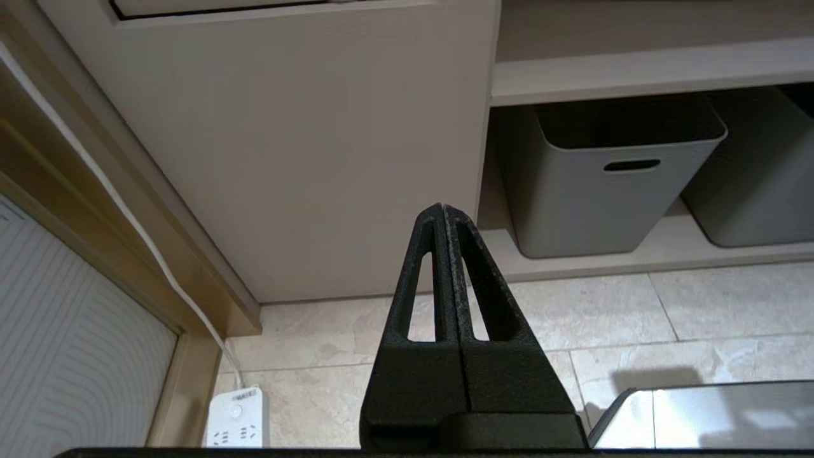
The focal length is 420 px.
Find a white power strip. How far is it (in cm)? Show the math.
Pixel: (238, 408)
Endpoints: (208, 416), (268, 416)
Apparent size = 268 − 208 = 60 px
Physical size ≈ 9.8 cm
Depth = focal length × physical size / apparent size = 420 × 9.8 / 60 = 68.6 cm
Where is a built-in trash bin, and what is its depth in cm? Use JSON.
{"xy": [603, 158], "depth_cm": 58.7}
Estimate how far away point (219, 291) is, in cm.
67.6
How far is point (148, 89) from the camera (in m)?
0.429
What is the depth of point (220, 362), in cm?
77.3
